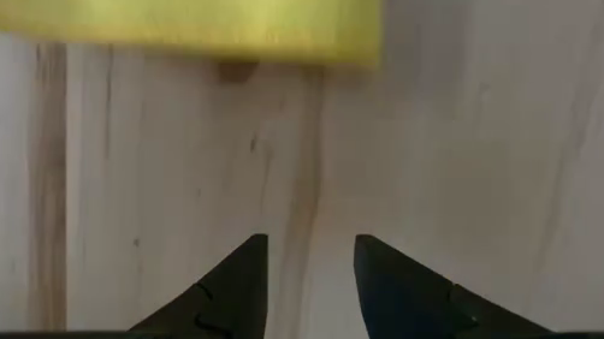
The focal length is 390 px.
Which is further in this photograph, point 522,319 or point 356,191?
point 356,191

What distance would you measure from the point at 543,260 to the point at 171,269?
0.138 meters

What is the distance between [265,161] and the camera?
0.467 feet

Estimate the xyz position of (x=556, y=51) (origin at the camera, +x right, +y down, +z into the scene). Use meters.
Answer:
(0.081, -0.038, 0.130)

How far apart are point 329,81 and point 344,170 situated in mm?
32

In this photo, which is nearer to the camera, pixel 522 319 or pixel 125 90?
pixel 522 319

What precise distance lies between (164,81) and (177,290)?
0.082 m

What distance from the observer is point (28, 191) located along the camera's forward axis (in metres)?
0.152

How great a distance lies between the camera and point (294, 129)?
140 millimetres

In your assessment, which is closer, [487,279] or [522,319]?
[522,319]

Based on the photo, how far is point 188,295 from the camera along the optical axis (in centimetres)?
6.7

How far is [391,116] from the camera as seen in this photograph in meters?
0.136

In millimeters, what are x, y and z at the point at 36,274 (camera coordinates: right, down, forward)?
(-113, 45, 157)

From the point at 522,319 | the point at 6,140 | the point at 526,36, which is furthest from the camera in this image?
the point at 6,140

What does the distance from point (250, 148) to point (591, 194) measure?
4.61 inches

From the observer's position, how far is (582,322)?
0.461ft

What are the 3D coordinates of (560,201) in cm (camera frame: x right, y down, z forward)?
(8.8, 1.1, 13.6)

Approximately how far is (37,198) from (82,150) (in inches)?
1.17

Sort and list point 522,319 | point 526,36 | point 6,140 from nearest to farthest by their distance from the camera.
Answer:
point 522,319, point 526,36, point 6,140

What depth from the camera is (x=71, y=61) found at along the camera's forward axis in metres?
0.144

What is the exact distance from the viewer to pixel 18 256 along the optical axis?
0.157 m

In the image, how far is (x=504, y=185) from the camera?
136 millimetres
